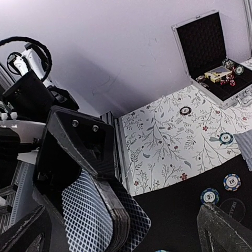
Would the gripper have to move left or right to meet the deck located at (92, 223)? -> Relative to the gripper, the deck located at (92, 223) is on the left.
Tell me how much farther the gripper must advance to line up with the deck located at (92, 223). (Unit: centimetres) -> The axial distance from the jaws to the deck located at (92, 223) is 0.5 cm.
